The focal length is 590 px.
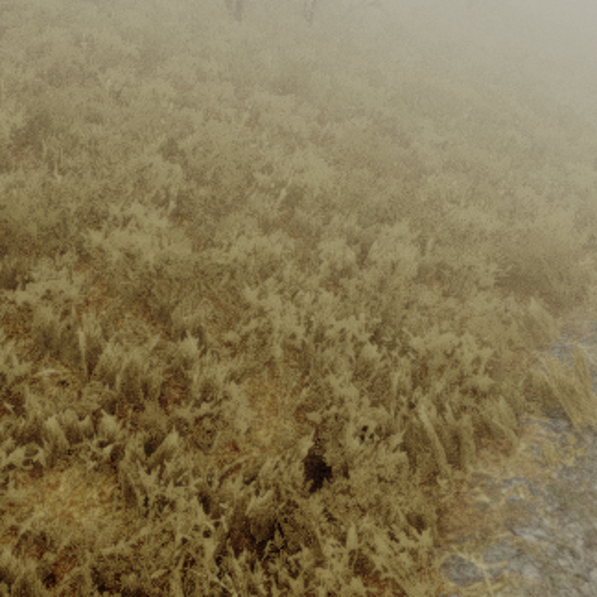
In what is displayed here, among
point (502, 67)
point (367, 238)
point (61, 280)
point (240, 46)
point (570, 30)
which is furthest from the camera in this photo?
point (570, 30)

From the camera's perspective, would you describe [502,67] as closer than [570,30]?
Yes

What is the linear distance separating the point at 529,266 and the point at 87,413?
4.27 meters

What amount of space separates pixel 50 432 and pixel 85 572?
2.55ft

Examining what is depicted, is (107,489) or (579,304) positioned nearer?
(107,489)

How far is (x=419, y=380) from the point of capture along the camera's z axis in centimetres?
461

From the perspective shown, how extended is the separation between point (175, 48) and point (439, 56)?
664 centimetres

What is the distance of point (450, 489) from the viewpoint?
3996 mm

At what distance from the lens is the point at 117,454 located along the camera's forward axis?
11.8 ft

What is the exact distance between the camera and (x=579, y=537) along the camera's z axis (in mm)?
3553

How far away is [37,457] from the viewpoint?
3279 millimetres

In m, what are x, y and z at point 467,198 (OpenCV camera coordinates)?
(1.93, -1.19, 6.72)

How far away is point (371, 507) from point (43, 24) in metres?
7.94

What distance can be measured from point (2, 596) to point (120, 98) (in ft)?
18.7

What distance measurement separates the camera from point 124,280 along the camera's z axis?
4.38 meters

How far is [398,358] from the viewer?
452 centimetres

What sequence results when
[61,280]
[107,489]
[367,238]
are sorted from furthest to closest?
[367,238]
[61,280]
[107,489]

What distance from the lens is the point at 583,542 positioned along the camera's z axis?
352 cm

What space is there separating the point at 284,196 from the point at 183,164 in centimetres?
118

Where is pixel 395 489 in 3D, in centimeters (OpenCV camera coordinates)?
(53, 100, 356)

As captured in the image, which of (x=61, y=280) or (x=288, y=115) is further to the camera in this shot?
(x=288, y=115)

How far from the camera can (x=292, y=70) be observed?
27.7ft

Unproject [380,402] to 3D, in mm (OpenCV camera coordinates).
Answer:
(571, 681, 4402)
